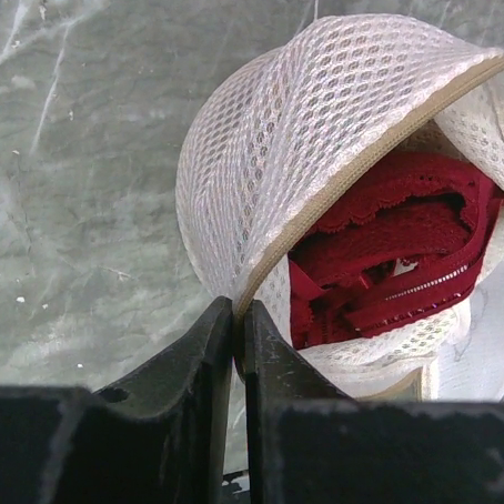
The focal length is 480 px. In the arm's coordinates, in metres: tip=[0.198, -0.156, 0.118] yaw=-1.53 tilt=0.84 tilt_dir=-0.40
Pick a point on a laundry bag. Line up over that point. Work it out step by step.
Laundry bag: at (375, 103)
Where the gripper would land: (156, 254)
Gap right in the image ≈ 0.026 m
Gap up in the image ≈ 0.060 m
Image right, in the arm's axes = (cos(yaw), sin(yaw)) = (cos(-1.53), sin(-1.53)) = (0.041, -0.999)
Image up, in the arm's axes = (-sin(yaw), cos(yaw)) = (0.999, 0.041)
Move = gap right · image right + gap up · image up = 0.026 · (0.041, -0.999) + 0.060 · (0.999, 0.041) = (0.061, -0.024) m
New position = tip + move = (0.198, -0.156) + (0.061, -0.024) = (0.259, -0.180) m
Distance to move = √(0.061² + (-0.024)²) = 0.066 m
Already lined up (within 0.02 m)? 0.066 ≥ 0.02, so no
